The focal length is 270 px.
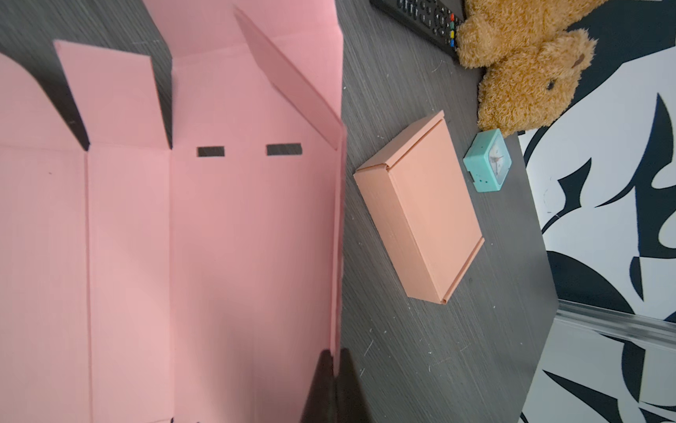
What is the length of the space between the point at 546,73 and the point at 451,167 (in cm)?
19.0

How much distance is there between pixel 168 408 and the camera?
0.516 ft

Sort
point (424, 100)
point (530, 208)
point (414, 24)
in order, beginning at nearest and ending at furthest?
point (414, 24) → point (424, 100) → point (530, 208)

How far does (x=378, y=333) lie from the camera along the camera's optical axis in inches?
10.71

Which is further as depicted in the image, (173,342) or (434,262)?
(434,262)

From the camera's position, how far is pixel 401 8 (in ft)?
0.865

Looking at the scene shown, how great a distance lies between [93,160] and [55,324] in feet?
0.256

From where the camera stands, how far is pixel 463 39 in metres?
0.314

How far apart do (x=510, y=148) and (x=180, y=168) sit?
1.630ft

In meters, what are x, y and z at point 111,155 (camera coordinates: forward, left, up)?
(0.142, 0.122, 0.029)

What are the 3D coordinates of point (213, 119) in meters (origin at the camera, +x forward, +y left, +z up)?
(0.148, 0.070, 0.048)

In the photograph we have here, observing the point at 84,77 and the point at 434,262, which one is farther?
the point at 434,262

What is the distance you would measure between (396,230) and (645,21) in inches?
17.42

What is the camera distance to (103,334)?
140mm

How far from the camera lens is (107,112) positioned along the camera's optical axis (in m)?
0.133

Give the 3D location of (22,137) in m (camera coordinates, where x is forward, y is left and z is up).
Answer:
(0.120, 0.145, 0.032)

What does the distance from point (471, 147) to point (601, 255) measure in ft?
1.349

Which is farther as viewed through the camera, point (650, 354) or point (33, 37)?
point (650, 354)

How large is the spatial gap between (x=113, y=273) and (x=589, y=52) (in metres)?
0.507

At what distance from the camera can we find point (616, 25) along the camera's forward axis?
370 mm

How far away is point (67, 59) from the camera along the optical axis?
0.117m

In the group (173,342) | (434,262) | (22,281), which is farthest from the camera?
(434,262)

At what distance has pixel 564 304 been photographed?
62.5 centimetres
